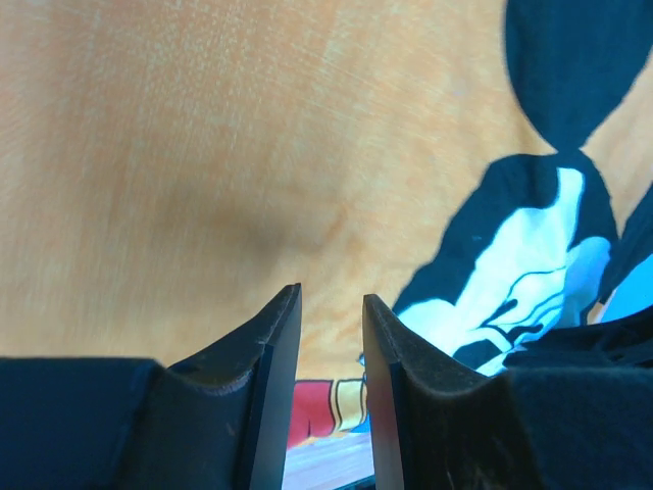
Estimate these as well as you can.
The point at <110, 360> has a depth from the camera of 0.034 m.
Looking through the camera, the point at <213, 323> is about 0.157 m away.
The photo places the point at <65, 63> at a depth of 0.091 m.
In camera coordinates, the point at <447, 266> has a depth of 0.227 m.
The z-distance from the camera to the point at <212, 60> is 0.110 m.
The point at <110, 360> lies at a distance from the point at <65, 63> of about 0.088 m.
